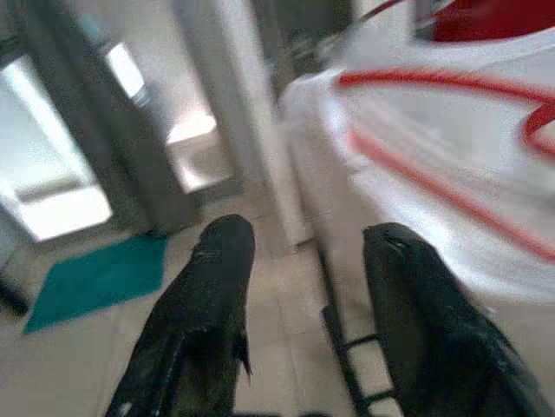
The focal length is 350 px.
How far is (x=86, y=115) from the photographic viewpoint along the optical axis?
1021 millimetres

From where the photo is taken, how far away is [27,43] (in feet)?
3.015

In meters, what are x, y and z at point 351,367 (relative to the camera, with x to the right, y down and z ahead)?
(0.171, 0.388, 0.847)

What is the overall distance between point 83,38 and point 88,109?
19.1 centimetres

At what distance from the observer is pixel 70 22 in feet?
2.994

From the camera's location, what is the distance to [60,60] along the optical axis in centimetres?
94.6

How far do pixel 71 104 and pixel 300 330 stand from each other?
2.986 feet

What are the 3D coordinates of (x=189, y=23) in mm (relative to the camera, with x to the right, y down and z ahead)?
(-278, -560, 1061)

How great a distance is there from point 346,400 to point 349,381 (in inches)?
1.75

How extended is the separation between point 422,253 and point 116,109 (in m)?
1.119

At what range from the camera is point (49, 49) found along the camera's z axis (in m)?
0.930

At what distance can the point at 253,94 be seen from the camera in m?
0.861

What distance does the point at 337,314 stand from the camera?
69.6cm

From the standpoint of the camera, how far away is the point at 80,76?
97.3cm

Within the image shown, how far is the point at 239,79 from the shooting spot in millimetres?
855

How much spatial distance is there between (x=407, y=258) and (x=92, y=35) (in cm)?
113.2

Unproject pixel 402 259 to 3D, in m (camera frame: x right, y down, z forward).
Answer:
(0.026, 0.011, 0.074)
